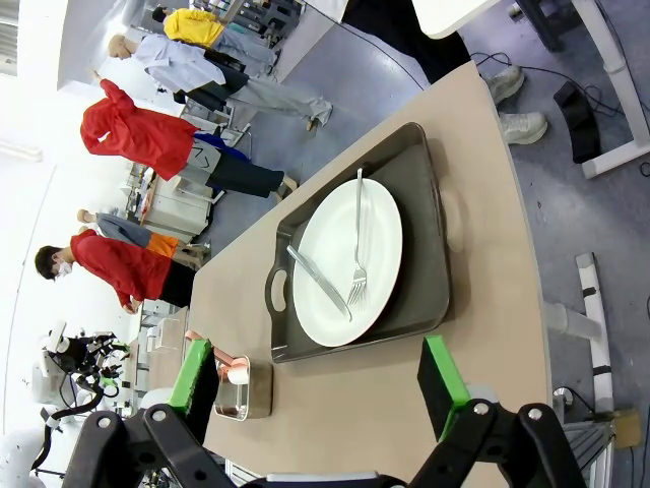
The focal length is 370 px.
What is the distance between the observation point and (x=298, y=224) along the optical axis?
718 mm

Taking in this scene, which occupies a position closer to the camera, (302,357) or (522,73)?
(302,357)

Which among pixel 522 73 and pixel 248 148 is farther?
pixel 248 148

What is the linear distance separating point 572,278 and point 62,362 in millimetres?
1382

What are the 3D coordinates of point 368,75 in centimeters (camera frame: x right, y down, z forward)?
(27.9, -115.8, 223.6)

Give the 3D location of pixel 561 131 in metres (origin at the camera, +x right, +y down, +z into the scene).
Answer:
(0.828, -0.420, 1.062)

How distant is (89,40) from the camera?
343.1 cm

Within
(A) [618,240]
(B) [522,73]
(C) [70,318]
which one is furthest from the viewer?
(C) [70,318]

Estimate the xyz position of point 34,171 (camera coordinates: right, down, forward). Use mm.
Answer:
(-3995, -1089, 3814)

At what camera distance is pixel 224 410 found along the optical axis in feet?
2.409

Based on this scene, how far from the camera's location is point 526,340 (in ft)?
1.019

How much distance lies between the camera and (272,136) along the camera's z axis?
3.402 metres

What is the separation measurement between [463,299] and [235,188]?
7.878ft

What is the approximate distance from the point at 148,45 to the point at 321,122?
1356 millimetres

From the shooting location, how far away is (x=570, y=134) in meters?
1.008

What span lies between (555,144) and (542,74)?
0.335m

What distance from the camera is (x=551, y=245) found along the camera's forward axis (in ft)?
3.393

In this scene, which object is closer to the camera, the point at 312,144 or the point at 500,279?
the point at 500,279

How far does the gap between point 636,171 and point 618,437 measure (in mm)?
770

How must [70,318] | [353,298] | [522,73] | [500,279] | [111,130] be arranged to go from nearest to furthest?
[500,279]
[353,298]
[522,73]
[111,130]
[70,318]

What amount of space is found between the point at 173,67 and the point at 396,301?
7.251 ft

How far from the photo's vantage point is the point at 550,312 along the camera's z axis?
701mm

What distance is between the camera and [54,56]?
10.559 feet
